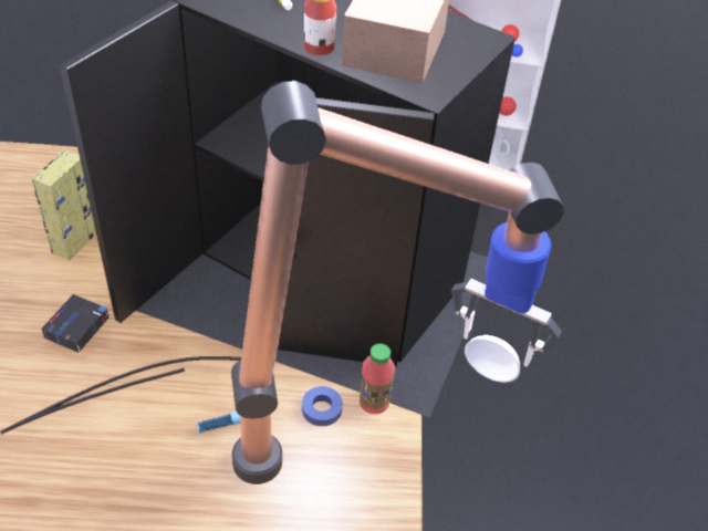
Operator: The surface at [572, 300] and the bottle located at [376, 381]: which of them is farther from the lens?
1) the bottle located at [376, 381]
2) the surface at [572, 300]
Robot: 2) the surface at [572, 300]
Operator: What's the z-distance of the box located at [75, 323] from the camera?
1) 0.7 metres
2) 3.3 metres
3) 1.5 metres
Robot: 3) 1.5 metres
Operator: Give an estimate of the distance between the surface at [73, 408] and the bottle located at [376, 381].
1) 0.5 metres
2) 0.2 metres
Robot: 1) 0.5 metres
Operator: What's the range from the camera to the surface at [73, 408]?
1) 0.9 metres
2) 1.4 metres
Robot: 2) 1.4 metres
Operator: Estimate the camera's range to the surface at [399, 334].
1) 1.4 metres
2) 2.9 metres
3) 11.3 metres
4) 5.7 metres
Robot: 1) 1.4 metres
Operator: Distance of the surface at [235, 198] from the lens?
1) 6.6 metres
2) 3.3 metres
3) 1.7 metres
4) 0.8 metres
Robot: 3) 1.7 metres
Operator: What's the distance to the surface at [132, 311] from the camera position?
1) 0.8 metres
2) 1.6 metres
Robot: 2) 1.6 metres
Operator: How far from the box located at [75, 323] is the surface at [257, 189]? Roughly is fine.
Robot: 0.4 metres
